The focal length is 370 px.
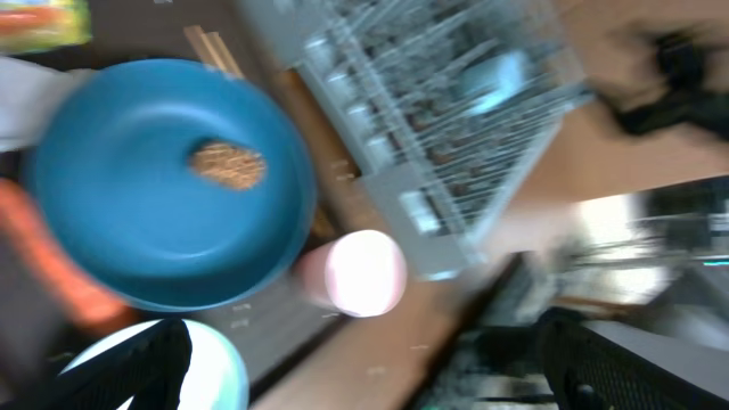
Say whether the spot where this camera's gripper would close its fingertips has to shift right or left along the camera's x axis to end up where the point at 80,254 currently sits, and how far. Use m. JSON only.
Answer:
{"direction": "left", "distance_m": 0.197}

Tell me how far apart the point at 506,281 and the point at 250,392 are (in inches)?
16.16

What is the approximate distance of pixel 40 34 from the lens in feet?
0.894

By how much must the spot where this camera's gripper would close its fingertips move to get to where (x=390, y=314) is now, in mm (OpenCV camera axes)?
(29, 97, 349)

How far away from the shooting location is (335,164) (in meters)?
0.437

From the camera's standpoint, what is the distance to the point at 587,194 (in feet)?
2.768

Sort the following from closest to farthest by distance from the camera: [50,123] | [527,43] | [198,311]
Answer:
[50,123], [198,311], [527,43]

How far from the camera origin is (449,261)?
43.9 cm

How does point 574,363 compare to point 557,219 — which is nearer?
point 574,363

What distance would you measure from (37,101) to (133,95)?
0.202ft

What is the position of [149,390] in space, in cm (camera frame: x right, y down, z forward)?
(-4.8, 4.1, 8.1)

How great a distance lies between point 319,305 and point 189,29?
30.8 centimetres

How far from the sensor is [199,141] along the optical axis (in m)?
0.344

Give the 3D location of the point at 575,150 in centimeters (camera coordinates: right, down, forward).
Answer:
(47.9, -12.6, 84.4)

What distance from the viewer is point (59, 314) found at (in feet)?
0.866

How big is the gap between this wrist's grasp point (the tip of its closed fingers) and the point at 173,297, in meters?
0.235

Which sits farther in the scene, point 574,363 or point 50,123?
point 50,123

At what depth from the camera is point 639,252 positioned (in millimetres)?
2475

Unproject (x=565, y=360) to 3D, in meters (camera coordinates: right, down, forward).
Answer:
(0.046, 0.036, 0.085)

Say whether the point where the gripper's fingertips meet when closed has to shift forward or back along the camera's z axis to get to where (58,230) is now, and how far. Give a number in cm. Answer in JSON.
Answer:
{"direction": "forward", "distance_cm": 14.8}

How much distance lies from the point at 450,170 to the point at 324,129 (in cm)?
20.3

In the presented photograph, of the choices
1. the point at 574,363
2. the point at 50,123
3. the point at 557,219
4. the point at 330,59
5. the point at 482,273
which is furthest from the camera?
the point at 557,219

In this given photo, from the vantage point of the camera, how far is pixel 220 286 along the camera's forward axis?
0.307 m

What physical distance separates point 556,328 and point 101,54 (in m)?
0.385

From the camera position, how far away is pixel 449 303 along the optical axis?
0.509 metres

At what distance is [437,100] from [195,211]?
1.238ft

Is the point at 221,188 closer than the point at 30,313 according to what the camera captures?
No
